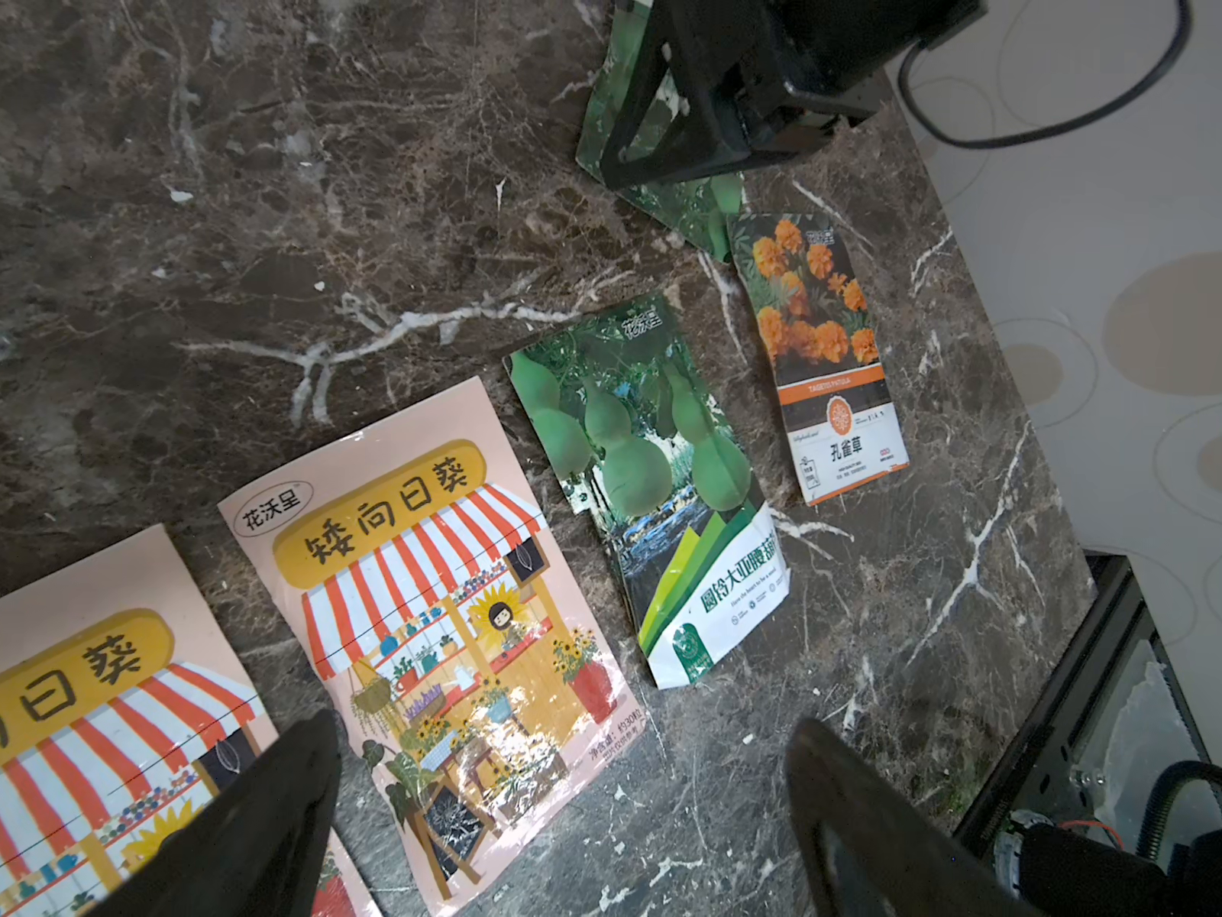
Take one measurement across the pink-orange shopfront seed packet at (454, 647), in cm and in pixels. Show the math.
Actual span ≈ 17.2 cm
Opposite edges: (346, 437), (545, 824)
Span in pixels = sqrt((545 - 346)^2 + (824 - 437)^2) = 435 px
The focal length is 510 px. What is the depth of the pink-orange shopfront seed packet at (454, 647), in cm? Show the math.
Depth = focal length * actual span / span in pixels = 510 * 17.2 / 435 = 20.2 cm
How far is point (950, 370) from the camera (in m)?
0.41
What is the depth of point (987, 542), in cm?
39.1
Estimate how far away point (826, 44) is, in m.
0.18
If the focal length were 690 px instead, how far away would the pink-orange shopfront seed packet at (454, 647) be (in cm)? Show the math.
Depth = focal length * actual span / span in pixels = 690 * 17.2 / 435 = 27.3 cm
